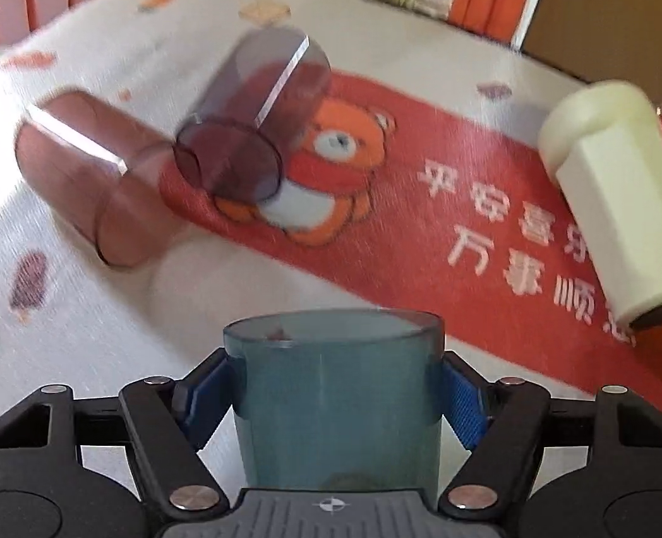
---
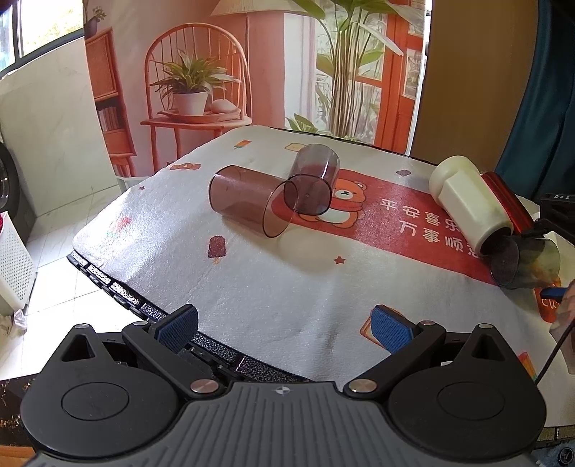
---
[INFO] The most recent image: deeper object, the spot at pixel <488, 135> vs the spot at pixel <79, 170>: spot at pixel <79, 170>
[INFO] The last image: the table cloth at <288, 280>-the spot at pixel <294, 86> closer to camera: table cloth at <288, 280>
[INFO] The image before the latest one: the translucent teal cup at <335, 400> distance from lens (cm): 11
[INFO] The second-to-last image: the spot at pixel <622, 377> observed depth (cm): 23
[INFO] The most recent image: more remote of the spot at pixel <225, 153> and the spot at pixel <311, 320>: spot at pixel <225, 153>
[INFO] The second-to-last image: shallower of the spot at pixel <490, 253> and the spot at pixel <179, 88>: spot at pixel <490, 253>
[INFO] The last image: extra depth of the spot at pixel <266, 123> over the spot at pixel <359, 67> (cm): 20
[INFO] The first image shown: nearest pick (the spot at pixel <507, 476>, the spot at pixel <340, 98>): spot at pixel <507, 476>
